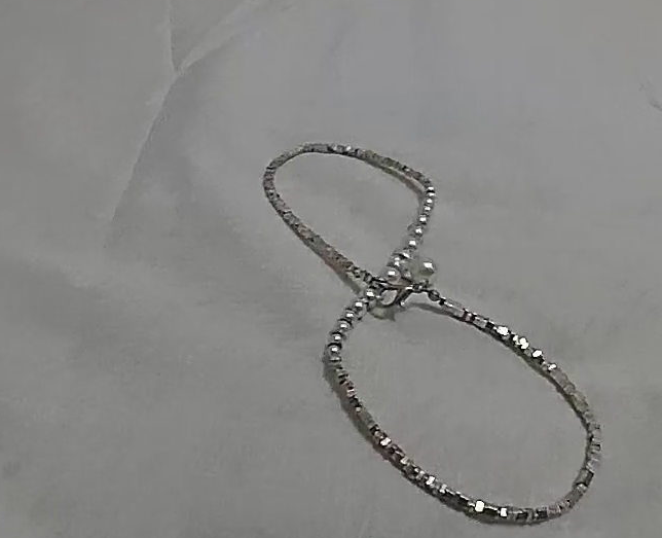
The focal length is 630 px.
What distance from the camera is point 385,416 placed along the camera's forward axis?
15.0cm

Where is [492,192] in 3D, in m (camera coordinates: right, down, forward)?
(0.059, -0.029, 0.228)

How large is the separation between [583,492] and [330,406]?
65 millimetres

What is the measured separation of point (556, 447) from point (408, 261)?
75mm

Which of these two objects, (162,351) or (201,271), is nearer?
(162,351)

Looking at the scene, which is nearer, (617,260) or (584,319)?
(584,319)

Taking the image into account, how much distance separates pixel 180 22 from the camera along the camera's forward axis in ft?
1.20

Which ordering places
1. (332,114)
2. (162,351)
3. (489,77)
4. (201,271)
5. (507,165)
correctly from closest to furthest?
(162,351) → (201,271) → (507,165) → (332,114) → (489,77)

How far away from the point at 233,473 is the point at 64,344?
0.07 meters

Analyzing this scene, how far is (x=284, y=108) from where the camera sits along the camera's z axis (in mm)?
272

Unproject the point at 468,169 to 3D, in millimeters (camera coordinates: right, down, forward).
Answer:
(52, -40, 240)

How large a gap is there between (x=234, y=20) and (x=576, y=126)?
0.21 metres

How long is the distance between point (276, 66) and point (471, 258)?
165 millimetres

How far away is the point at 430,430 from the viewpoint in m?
0.15

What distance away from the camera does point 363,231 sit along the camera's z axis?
0.20m

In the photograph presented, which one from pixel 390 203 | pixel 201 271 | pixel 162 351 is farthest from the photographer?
pixel 390 203

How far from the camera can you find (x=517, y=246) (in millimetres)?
204

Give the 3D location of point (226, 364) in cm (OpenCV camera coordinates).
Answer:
(-2.7, 2.4, 16.0)

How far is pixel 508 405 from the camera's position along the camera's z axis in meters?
0.15

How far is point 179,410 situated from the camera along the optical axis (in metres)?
0.15

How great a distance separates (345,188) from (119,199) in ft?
0.26

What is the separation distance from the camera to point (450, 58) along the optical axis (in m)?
0.33

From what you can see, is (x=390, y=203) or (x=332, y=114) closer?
(x=390, y=203)
